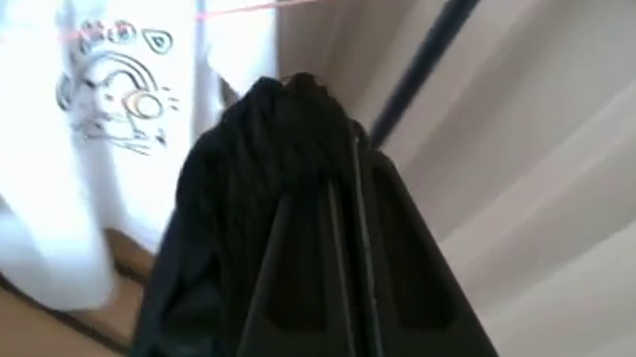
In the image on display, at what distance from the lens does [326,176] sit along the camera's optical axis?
102 mm

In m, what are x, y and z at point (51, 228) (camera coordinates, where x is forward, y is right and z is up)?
(0.717, -0.358, -0.068)

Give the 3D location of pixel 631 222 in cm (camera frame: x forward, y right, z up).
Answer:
(72.1, 40.7, -5.7)

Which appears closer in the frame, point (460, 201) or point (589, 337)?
point (460, 201)

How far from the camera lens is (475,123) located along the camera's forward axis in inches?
30.00

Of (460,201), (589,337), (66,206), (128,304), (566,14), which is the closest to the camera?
(566,14)

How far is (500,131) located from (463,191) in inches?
5.13

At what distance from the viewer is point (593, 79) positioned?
60.7 centimetres

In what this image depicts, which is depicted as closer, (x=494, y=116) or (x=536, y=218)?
(x=494, y=116)

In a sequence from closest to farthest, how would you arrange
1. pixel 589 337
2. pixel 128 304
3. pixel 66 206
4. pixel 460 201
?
1. pixel 66 206
2. pixel 460 201
3. pixel 589 337
4. pixel 128 304

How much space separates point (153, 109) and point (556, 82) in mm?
494

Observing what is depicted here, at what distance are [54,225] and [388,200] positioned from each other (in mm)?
713

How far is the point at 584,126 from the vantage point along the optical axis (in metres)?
0.644

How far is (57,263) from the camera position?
0.802 metres

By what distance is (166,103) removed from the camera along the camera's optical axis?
0.693 meters

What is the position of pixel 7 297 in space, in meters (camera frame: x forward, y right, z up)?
(1.225, -0.716, -0.275)

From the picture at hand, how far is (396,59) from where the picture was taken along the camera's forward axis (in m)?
0.685

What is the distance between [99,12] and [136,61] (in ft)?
0.297

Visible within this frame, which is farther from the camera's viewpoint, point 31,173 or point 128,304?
point 128,304

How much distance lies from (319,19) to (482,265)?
1.744 ft

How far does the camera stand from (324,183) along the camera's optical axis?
102 millimetres

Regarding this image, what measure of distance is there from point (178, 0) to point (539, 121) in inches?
17.62

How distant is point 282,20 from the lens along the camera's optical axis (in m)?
0.729
